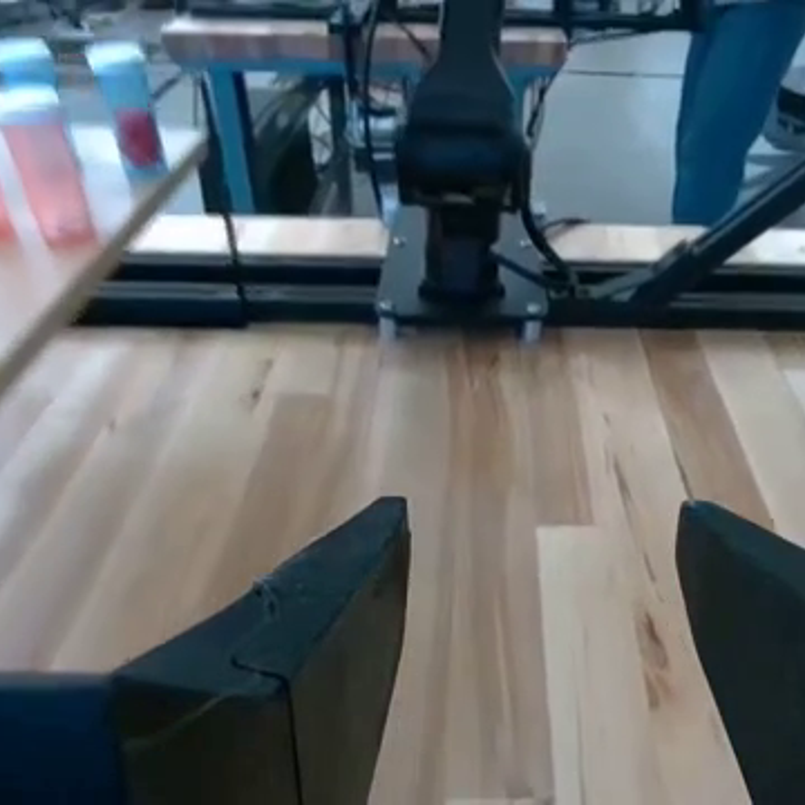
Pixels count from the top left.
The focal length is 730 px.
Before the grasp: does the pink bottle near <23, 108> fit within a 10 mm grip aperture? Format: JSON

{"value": false}

